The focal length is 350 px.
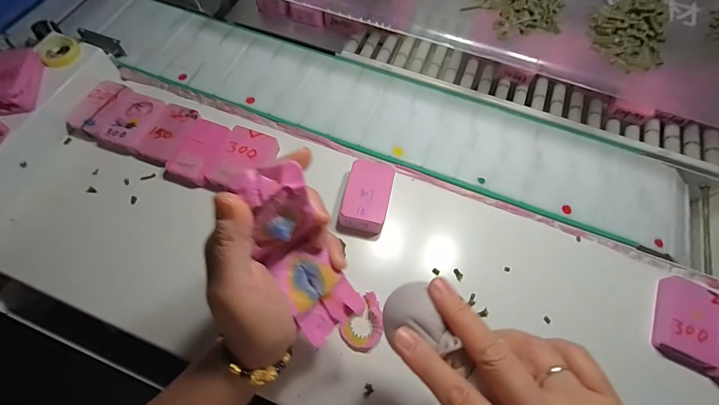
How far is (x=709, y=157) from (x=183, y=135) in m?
0.62

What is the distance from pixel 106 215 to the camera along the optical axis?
0.37 metres

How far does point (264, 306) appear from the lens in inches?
8.24

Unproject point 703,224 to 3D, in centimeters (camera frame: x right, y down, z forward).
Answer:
(39.1, 2.5, 39.7)

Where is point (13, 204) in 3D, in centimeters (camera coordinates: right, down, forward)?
(-37.0, 0.2, 37.4)

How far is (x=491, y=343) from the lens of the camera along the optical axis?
0.621ft

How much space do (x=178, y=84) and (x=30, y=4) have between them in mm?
264

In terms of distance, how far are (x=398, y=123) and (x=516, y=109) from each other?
154mm

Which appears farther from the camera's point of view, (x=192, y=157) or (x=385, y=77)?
(x=385, y=77)

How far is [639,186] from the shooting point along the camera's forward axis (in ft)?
1.27

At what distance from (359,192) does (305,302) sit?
0.14 m

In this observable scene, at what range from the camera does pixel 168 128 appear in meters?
0.40

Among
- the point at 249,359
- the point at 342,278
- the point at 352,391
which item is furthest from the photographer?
the point at 352,391

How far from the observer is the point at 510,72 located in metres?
0.45

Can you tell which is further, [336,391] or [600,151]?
[600,151]

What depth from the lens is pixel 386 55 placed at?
47.4cm

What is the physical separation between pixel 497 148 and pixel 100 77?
18.84 inches

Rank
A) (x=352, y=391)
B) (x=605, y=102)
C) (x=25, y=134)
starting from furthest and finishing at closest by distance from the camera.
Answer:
(x=605, y=102)
(x=25, y=134)
(x=352, y=391)

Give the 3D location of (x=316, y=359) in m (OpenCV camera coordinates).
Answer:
(-0.039, 0.142, 0.316)

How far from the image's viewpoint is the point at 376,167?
376mm

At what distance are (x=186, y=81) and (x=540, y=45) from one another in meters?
0.46

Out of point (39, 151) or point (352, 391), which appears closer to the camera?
point (352, 391)

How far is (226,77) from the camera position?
43.9cm
